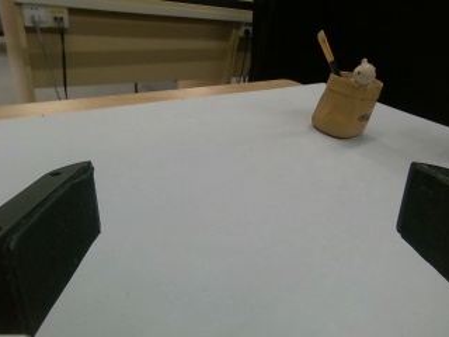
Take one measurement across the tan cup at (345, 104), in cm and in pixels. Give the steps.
Actual size ≈ 7.1 cm
Opposite edges: (333, 135), (354, 84)
Size in pixels = √((354 − 333)² + (135 − 84)²) = 55 px
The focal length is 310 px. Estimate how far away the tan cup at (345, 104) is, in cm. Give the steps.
Distance = focal length × actual size / size in pixels = 310 × 7.1 / 55 = 40.0 cm
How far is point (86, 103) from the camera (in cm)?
46.2
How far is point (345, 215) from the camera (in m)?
0.27
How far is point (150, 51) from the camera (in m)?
1.65
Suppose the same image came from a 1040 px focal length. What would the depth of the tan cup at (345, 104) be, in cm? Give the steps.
Distance = focal length × actual size / size in pixels = 1040 × 7.1 / 55 = 134.3 cm
